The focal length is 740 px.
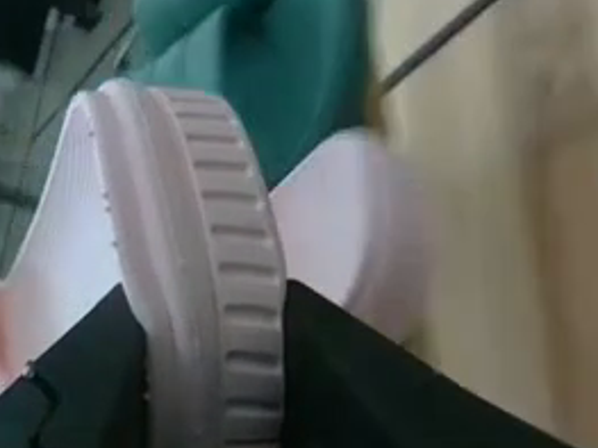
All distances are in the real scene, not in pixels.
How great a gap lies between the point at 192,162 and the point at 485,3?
0.438m

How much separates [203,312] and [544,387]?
0.328m

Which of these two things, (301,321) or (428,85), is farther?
(428,85)

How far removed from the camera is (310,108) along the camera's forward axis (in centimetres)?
29.0

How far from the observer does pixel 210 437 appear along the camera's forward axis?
9.1 centimetres

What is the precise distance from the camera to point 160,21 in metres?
0.364

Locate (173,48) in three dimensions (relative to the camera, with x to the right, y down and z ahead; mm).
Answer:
(-60, -85, 350)

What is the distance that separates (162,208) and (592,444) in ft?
1.038

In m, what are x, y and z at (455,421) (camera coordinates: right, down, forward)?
(0.013, 0.017, 0.071)

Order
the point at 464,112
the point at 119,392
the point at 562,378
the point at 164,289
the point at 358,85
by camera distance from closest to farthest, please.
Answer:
the point at 119,392 → the point at 164,289 → the point at 358,85 → the point at 562,378 → the point at 464,112

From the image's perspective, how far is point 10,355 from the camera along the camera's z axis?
0.180 metres

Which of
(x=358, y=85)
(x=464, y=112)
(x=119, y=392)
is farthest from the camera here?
(x=464, y=112)

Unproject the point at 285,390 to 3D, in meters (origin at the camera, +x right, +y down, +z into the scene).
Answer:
(-0.002, 0.021, 0.095)

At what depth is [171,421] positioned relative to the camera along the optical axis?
90mm

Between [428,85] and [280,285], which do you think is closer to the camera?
[280,285]

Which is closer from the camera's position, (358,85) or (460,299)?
(358,85)

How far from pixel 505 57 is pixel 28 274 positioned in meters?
0.365

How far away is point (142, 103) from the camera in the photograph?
105mm

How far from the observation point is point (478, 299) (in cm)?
43.3

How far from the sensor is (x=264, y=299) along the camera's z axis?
3.76 inches

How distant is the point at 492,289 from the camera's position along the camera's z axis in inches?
16.84

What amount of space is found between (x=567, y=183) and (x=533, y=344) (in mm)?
84

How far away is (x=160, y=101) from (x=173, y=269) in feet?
0.093
